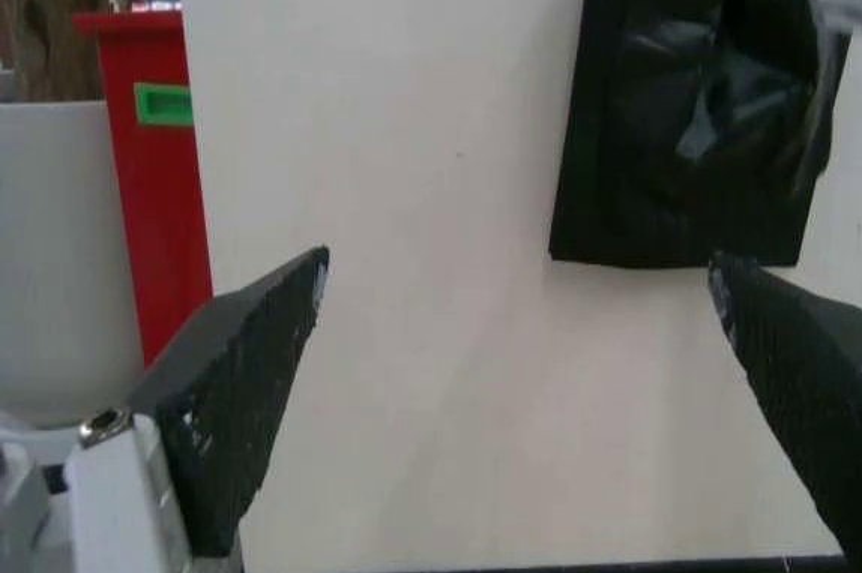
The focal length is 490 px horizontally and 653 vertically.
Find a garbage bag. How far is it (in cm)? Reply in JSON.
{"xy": [709, 71], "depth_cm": 46.8}
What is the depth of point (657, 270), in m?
0.585
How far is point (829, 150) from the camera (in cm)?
51.6
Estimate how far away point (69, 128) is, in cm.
67.7
